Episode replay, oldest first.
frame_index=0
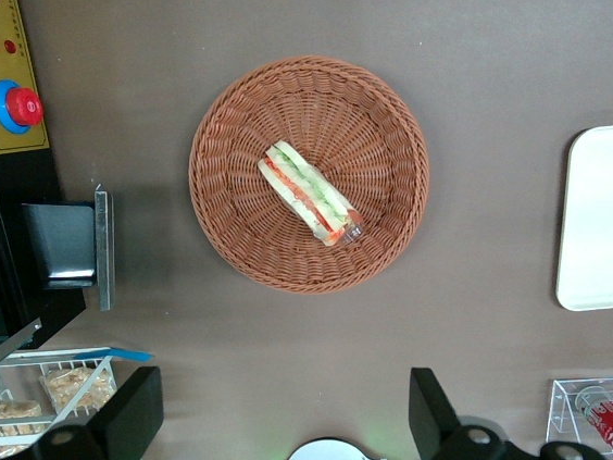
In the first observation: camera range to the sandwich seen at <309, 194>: 18.9 inches
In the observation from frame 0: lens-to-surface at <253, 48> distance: 20.6 inches
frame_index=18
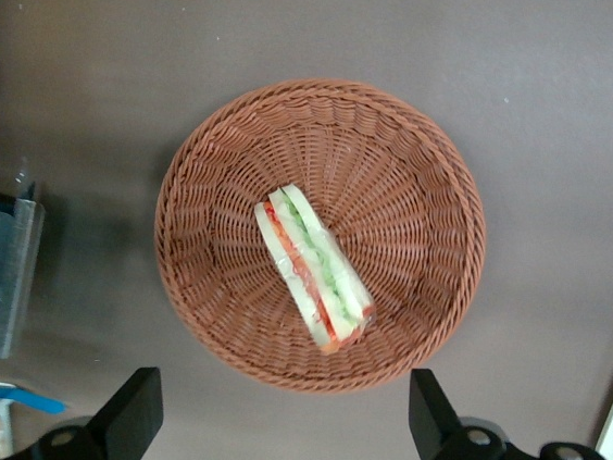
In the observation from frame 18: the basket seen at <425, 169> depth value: 14.5 inches
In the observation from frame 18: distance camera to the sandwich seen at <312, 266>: 13.4 inches
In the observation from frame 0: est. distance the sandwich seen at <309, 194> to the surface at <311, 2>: 9.1 inches
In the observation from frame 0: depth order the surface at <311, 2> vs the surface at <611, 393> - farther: The surface at <611, 393>
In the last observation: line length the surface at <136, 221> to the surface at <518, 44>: 15.7 inches
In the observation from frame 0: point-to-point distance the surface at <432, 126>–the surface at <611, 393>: 20.8 inches
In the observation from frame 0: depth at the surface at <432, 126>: 21.4 inches
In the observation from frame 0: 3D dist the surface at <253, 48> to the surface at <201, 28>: 2.6 inches
